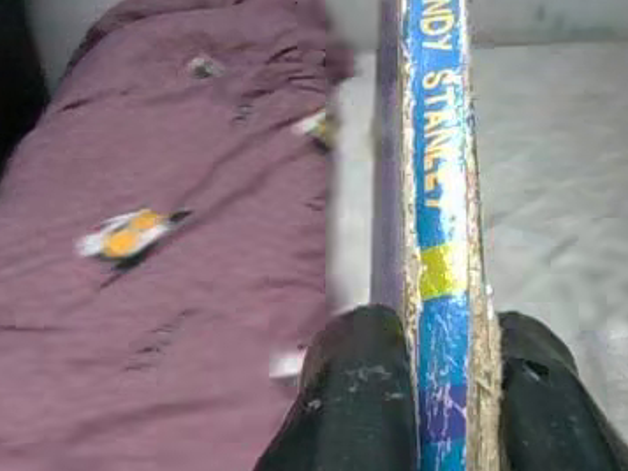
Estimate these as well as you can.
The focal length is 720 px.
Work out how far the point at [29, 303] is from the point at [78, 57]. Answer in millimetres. 681mm.
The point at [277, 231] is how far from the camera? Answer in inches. 31.5in.
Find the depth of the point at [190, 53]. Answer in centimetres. 120.4cm.
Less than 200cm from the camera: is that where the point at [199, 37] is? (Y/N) Y.
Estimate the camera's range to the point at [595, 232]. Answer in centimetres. 78.4cm.
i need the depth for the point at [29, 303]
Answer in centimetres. 74.0cm.
